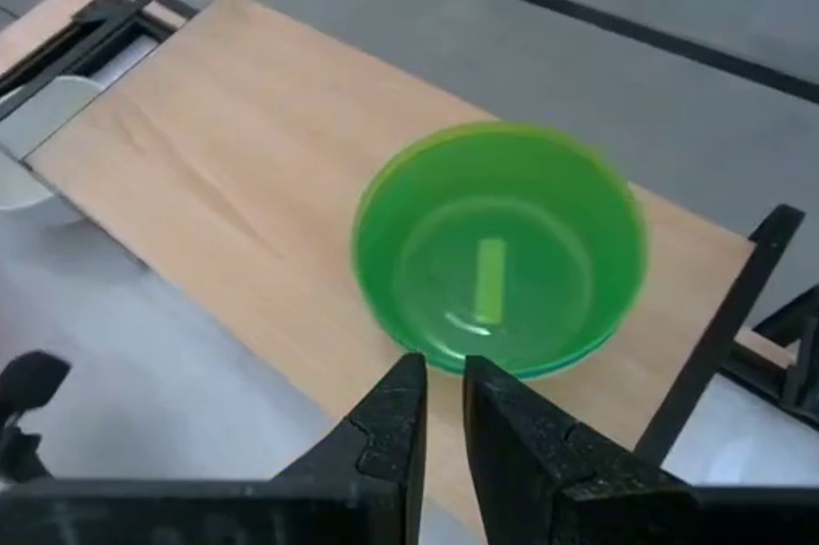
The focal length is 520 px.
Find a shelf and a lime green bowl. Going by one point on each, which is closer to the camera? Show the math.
Shelf: at (246, 140), depth ~ 34.5 cm
Lime green bowl: at (501, 251), depth ~ 24.8 cm
Compare the depths: 24.8 < 34.5
Answer: lime green bowl
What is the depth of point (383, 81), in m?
0.349
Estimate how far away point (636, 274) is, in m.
0.206
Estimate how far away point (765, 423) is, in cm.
36.9
